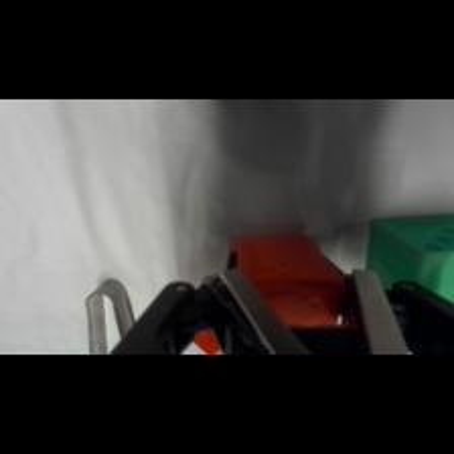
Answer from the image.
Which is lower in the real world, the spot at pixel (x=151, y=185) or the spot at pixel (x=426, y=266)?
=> spot at pixel (x=151, y=185)
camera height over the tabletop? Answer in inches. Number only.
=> 6.4
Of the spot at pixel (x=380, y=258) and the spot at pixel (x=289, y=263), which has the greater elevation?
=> spot at pixel (x=289, y=263)
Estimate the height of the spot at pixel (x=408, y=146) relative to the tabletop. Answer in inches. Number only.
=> 0.0
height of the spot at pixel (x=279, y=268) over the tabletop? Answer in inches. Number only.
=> 2.0
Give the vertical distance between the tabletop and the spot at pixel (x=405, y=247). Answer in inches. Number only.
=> 1.3
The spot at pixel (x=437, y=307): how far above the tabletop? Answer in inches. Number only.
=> 3.1
